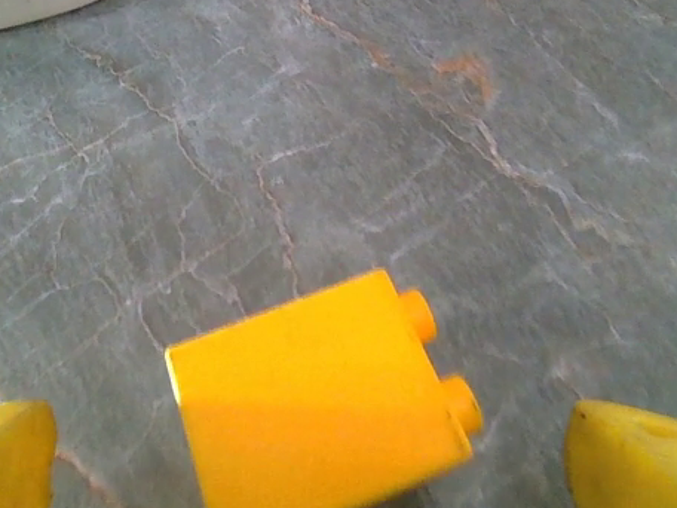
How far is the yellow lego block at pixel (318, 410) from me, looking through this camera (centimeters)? 8.8 centimeters
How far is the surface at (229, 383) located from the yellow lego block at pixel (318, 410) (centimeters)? 1.4 centimeters
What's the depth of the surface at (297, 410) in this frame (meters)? 0.088 meters
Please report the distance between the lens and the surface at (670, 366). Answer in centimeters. 12.3 centimeters
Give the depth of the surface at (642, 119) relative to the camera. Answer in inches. 5.8 inches
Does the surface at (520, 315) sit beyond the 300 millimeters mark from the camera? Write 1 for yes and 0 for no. 0
